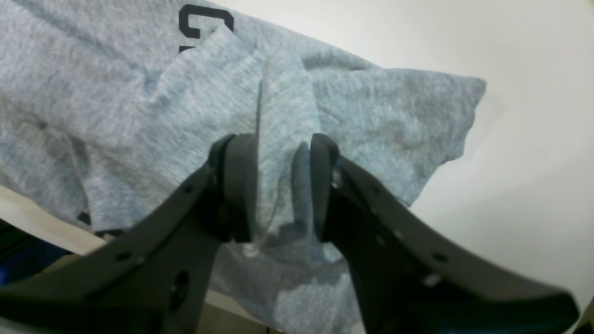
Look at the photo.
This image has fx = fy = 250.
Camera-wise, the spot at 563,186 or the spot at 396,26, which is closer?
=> the spot at 396,26
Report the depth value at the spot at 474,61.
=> 0.189 m
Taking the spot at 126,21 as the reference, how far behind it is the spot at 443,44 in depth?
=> 0.029 m
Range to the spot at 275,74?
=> 0.124 m
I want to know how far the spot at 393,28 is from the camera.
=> 0.179 m
